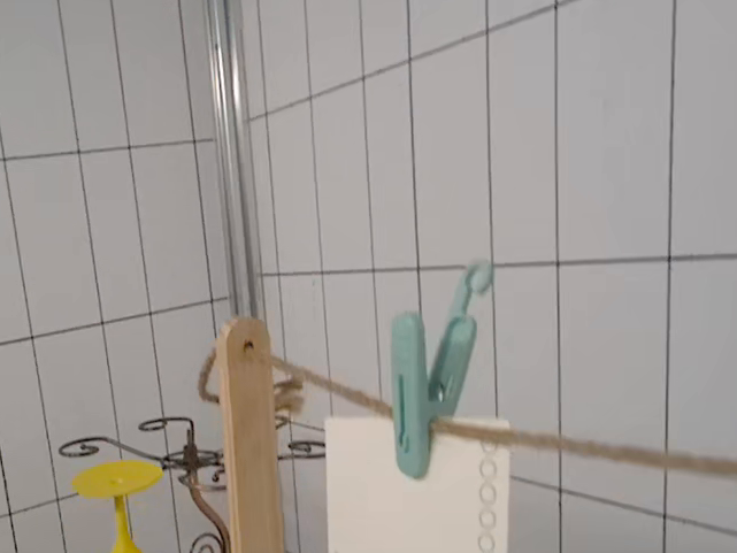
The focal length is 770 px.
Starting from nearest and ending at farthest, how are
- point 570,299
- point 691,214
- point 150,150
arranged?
point 691,214 → point 570,299 → point 150,150

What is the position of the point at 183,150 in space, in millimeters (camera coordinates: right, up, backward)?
(-211, 131, -879)

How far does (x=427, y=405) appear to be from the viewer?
30.3cm

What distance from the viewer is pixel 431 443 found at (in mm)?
308

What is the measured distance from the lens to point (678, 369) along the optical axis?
1.853 feet

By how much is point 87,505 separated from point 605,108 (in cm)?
58.4

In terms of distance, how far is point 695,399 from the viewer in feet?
1.832

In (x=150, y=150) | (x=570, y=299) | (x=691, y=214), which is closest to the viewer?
(x=691, y=214)

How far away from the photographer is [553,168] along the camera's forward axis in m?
0.622

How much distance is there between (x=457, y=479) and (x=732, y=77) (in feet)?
1.070

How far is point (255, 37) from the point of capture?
88.0cm

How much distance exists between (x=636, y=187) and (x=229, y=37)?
0.494 m

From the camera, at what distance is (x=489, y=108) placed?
0.661 metres

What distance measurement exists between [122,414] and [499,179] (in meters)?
0.441

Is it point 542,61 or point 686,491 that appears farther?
point 542,61

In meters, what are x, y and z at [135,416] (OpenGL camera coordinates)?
(-0.260, -0.144, -0.825)

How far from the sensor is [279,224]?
34.66 inches

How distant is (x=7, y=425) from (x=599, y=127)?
0.568 meters

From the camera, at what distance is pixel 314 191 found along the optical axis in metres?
0.828

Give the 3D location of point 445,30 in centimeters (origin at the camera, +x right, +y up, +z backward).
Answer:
(4.8, 17.2, -68.6)

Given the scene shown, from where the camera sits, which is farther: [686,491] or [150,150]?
[150,150]

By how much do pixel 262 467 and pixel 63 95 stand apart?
527 mm
